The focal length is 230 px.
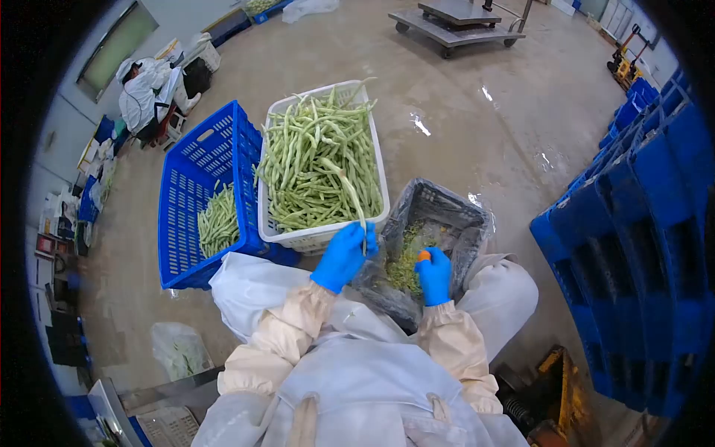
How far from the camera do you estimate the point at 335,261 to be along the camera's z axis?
0.38 m

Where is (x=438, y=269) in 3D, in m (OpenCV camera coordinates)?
(0.119, 0.058, 0.415)

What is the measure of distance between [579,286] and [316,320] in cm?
87.5

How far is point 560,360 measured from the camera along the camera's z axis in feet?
1.69

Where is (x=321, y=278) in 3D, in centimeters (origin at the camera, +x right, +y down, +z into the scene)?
(-9.0, 6.7, 37.3)

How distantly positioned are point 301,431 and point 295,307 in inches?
8.28

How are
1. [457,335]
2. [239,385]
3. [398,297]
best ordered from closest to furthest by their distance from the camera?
[239,385], [457,335], [398,297]

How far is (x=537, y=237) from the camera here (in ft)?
2.33

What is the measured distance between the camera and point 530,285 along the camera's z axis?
0.36m

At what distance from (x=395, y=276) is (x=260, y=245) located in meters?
0.46

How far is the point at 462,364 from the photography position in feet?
1.11

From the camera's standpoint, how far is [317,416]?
0.561 feet

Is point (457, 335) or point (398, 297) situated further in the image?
point (398, 297)

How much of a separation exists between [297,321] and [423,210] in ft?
1.93

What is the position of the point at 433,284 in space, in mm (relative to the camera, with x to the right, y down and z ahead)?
(107, 84, 407)

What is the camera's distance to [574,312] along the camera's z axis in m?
0.62

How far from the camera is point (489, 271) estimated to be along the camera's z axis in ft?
1.45

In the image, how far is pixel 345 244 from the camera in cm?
39.7

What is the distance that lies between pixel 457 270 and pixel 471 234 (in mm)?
122

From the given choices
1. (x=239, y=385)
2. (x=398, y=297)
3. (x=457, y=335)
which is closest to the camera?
(x=239, y=385)

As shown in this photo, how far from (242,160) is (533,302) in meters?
0.87

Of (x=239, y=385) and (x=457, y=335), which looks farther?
(x=457, y=335)
